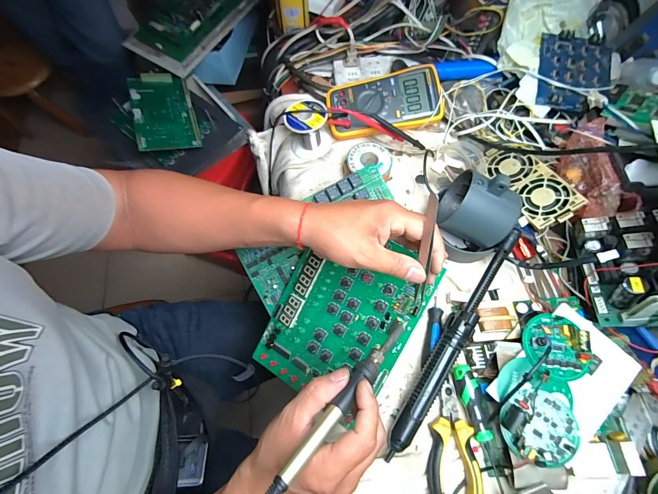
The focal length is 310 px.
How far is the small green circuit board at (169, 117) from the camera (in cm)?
66.0
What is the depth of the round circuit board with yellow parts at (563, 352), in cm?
34.8
